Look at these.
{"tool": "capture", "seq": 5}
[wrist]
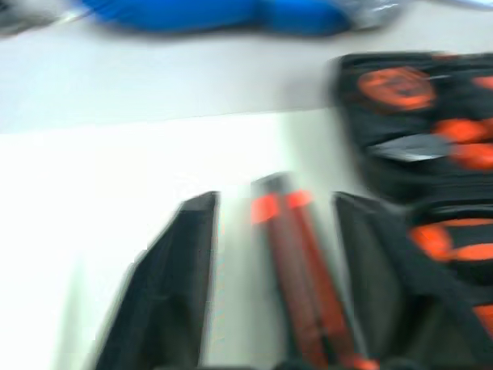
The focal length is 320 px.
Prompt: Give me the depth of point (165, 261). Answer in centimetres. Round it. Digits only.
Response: 7

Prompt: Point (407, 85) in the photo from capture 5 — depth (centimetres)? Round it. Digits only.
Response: 21

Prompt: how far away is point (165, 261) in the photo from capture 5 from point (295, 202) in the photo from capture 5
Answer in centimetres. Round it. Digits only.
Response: 11

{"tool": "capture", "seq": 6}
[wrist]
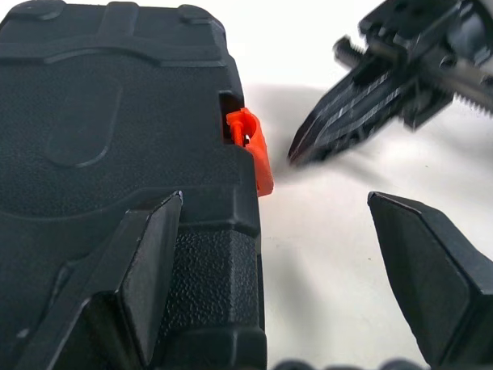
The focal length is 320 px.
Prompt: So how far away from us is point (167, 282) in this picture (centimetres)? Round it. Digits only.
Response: 9

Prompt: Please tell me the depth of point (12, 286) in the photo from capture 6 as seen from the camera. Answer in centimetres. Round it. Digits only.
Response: 8

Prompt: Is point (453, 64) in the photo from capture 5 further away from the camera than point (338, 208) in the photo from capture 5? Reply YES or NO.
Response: YES.

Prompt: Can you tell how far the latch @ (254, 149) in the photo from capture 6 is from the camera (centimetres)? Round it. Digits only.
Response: 14

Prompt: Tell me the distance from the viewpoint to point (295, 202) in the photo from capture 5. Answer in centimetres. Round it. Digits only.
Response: 17

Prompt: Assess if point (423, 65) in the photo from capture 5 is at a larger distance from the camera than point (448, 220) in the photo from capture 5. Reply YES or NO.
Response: YES.

